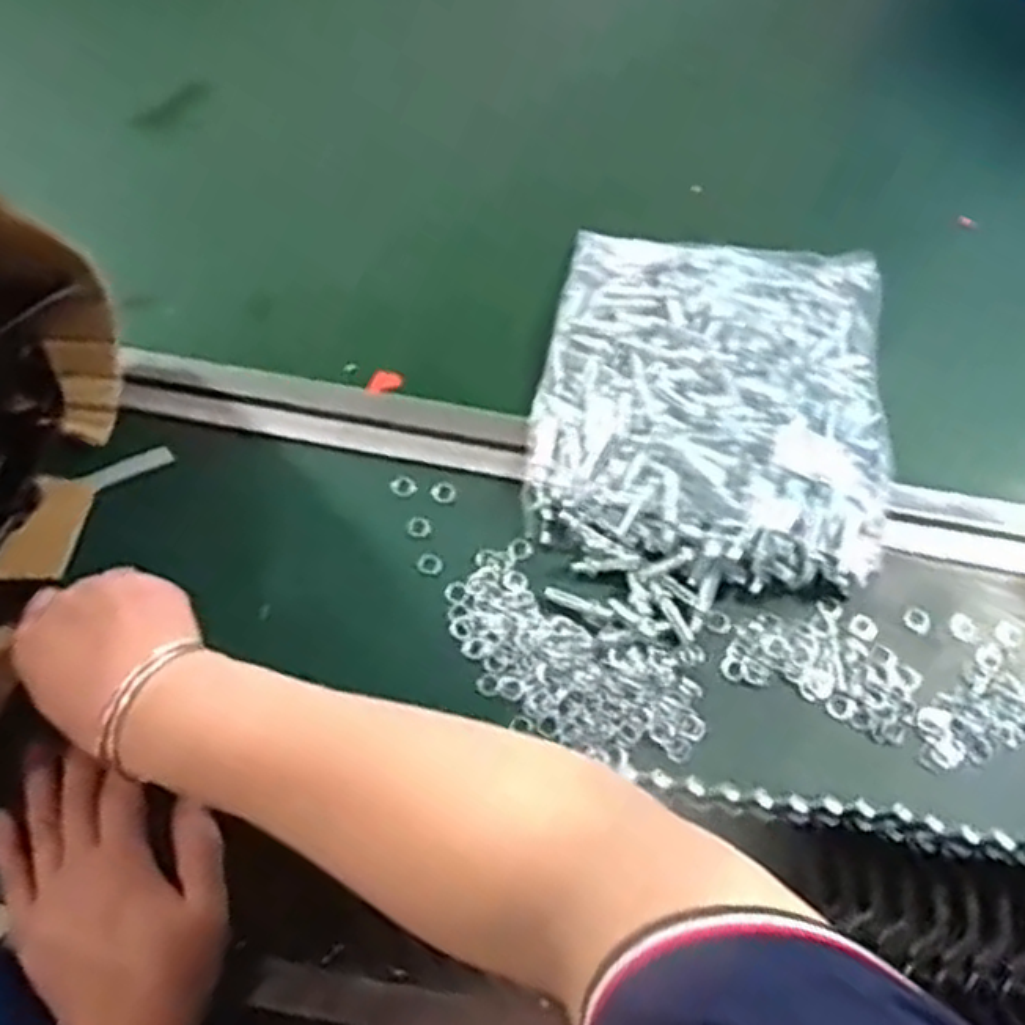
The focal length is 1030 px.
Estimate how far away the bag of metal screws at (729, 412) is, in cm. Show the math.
Opposite edges: (686, 244), (686, 643)
Physical size ≈ 22.7 cm
Size in pixels = 643 − 244 = 399 px
Depth = focal length × physical size / size in pixels = 1030 × 22.7 / 399 = 58.6 cm
